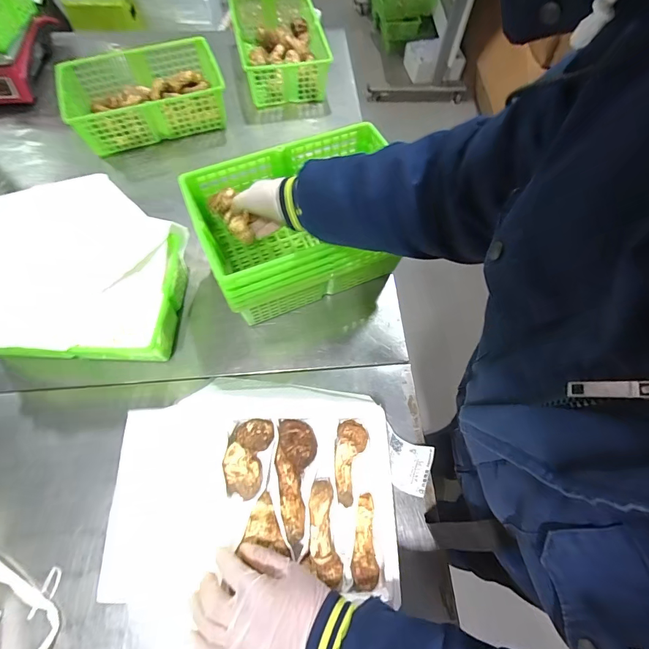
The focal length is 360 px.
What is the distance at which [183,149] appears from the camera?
82.7 centimetres

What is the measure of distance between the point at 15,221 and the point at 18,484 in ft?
1.348

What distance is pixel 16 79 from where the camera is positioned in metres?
0.825

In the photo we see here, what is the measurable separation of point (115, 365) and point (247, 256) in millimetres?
296

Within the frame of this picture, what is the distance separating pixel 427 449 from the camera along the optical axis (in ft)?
1.792

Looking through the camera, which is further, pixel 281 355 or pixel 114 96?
pixel 114 96

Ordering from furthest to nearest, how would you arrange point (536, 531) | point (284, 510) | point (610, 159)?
point (284, 510) > point (536, 531) > point (610, 159)

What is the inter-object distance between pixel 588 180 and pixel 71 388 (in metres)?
0.715

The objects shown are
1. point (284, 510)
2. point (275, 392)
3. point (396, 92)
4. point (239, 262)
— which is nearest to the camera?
point (284, 510)

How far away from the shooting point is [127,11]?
1972 millimetres

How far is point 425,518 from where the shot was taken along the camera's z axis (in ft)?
1.733

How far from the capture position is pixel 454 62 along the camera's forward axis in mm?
2033

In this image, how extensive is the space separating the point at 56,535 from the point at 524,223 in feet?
2.224

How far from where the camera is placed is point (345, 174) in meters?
0.432

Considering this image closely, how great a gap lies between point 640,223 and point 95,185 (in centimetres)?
71.6

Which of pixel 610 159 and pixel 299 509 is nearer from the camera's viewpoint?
pixel 610 159

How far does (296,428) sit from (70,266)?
1.699 ft

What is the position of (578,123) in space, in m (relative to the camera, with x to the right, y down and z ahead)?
(0.144, -0.114, 0.203)

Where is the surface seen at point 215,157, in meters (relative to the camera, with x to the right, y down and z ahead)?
(-0.258, -0.395, 0.843)

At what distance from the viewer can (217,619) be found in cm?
33.3

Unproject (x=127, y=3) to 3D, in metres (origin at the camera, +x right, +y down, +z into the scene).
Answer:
(-1.078, -1.750, 1.952)

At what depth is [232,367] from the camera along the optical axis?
2.024 feet
